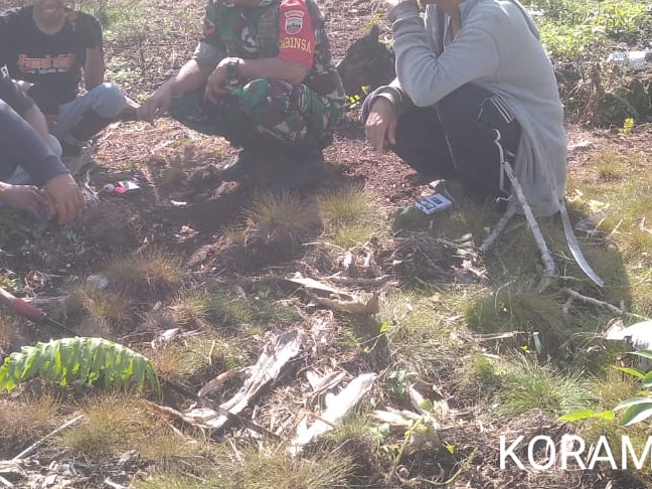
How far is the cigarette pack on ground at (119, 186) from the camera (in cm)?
440.2
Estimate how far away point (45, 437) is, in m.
2.614
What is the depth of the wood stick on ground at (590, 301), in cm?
312.9
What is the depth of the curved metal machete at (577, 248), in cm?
331.8
